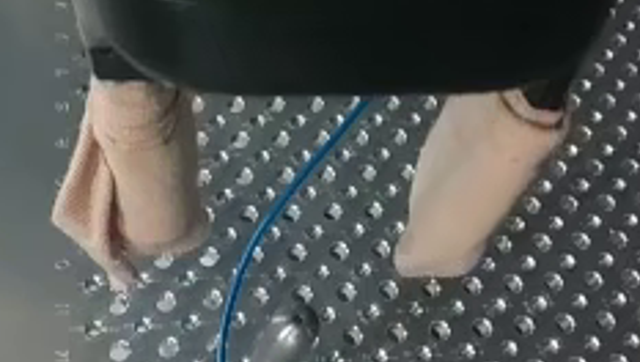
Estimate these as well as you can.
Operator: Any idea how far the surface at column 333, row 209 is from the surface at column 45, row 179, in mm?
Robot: ~133 millimeters.
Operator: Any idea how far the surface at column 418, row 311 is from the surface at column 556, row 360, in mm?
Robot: ~64 millimeters.
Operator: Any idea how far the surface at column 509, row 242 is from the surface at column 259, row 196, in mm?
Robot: ~121 millimeters.
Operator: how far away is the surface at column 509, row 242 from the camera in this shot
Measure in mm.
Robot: ~404 millimeters.
